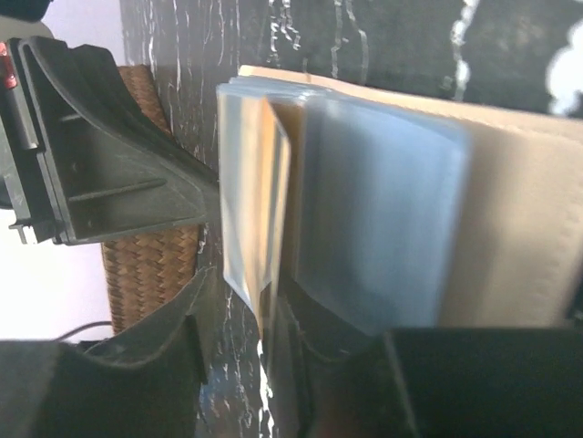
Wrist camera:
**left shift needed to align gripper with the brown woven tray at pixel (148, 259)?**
Yes

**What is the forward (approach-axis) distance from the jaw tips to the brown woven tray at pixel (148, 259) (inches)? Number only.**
4.4

